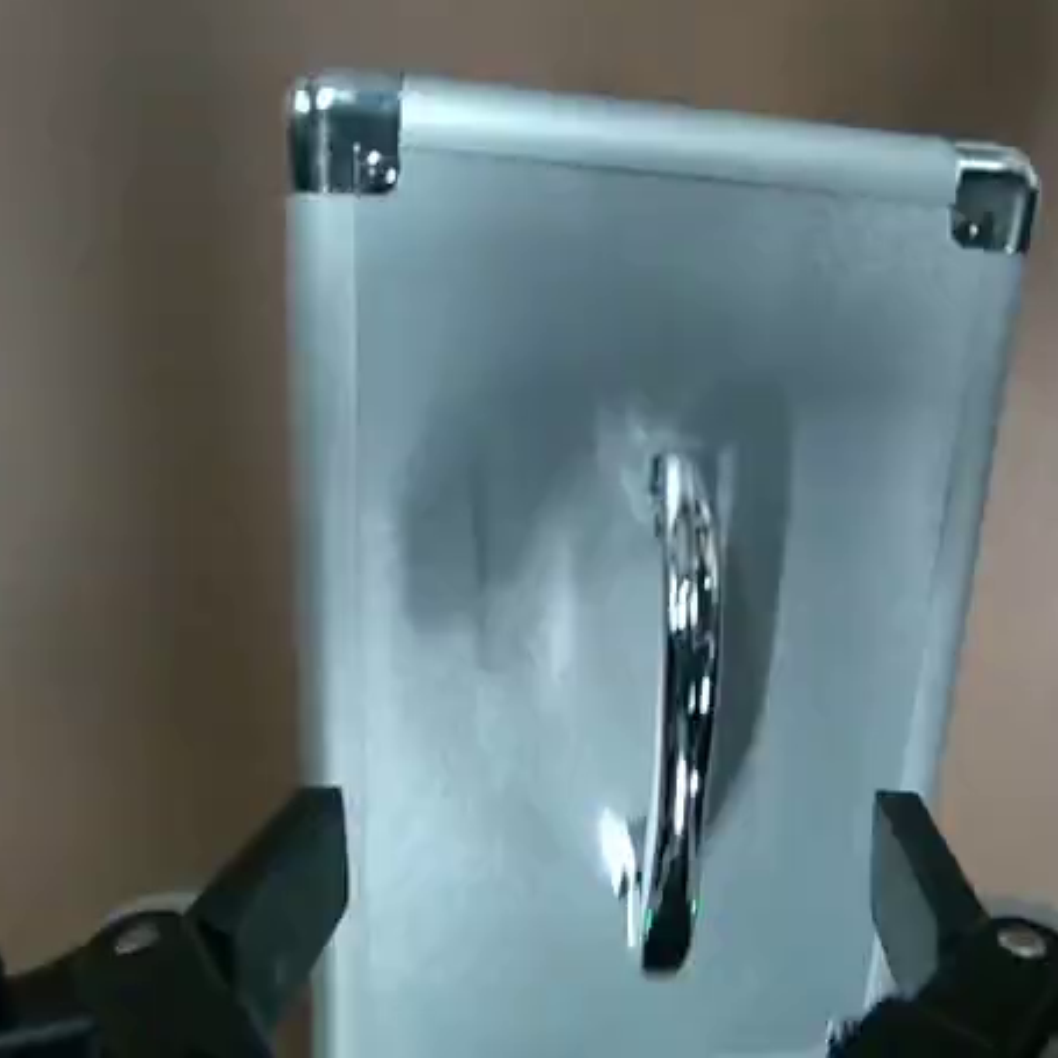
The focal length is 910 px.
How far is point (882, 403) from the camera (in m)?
0.185
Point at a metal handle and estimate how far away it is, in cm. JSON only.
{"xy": [666, 894], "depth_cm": 19.3}
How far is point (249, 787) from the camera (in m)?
0.356
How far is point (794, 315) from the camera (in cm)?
17.7
